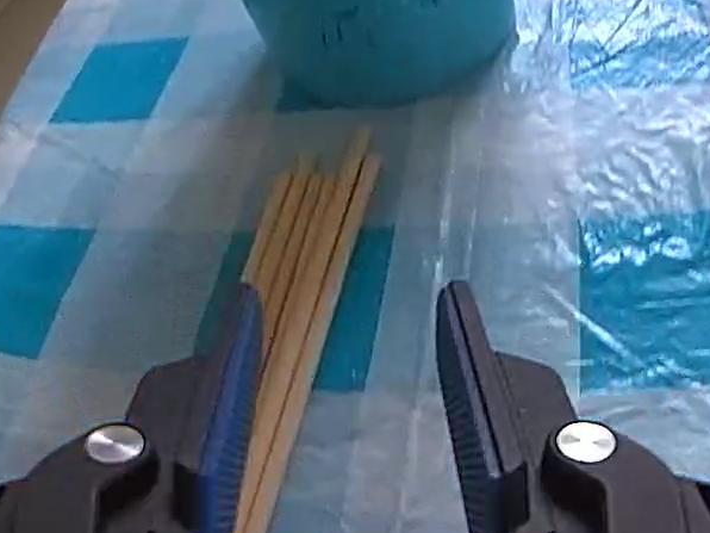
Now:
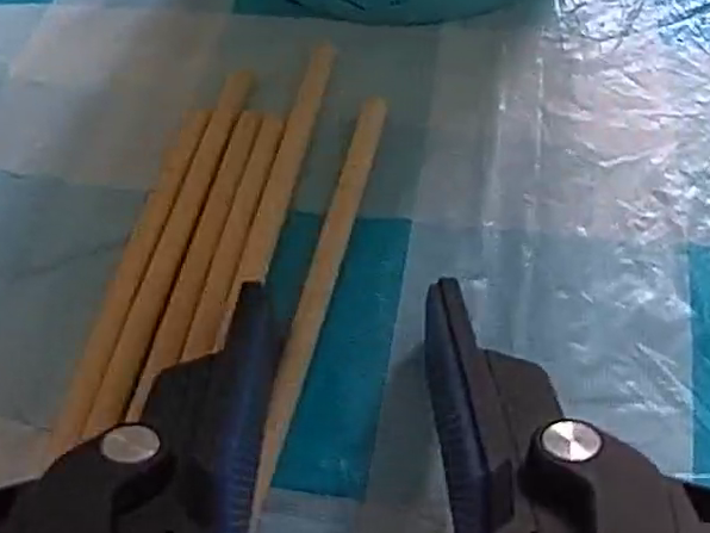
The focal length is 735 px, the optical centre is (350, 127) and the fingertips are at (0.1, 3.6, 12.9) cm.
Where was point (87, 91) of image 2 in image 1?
[183, 174]
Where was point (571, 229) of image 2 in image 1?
[498, 220]
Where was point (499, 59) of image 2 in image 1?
[454, 118]
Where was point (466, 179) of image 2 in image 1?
[429, 198]
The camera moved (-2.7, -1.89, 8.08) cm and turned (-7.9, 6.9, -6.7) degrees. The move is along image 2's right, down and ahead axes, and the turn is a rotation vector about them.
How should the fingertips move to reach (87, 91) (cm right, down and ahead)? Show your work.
Same point in image 1: (183, 174)
Lens distortion: small
With the camera's turn undone = (183, 174) rotated by (7.9, -6.9, 6.7) degrees = (88, 47)
Disparity in y = 47 - 91 = -44 px
Pixels from centre = 47 - 127 = -80 px
Depth = (focal length · move down - pixels from centre · move ahead) / disparity = (735 · (-1.89) - (-80) · 8.08) / (-44) = (-1389.15 - (-646.4)) / (-44) = -742.75 / (-44) = 16.9 cm
Right of the camera ≈ -6.3 cm
Down from the camera ≈ -0.9 cm
Offset = (right, down, depth) - fingertips = (-6.3, -0.9, 16.9) - (0.1, 3.6, 12.9) = (-6.4, -4.5, 4.0) cm
If I closed now, would that point be between the fingertips? no
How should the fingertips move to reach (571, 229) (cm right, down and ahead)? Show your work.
Same point in image 1: (498, 220)
Lens distortion: small
With the camera's turn undone = (498, 220) rotated by (7.9, -6.9, 6.7) degrees = (401, 129)
Disparity in x = 401 - 571 = -170 px
Pixels from centre = 401 - 350 = 51 px
Depth = (focal length · move right - pixels from centre · move ahead) / disparity = (735 · (-2.7) - 51 · 8.08) / (-170) = (-1984.5 - 412.08) / (-170) = -2396.58 / (-170) = 14.1 cm
Right of the camera ≈ 4.4 cm
Down from the camera ≈ 2.0 cm
Offset = (right, down, depth) - fingertips = (4.4, 2.0, 14.1) - (0.1, 3.6, 12.9) = (4.3, -1.6, 1.2) cm
If I closed now, would that point be between the fingertips? no
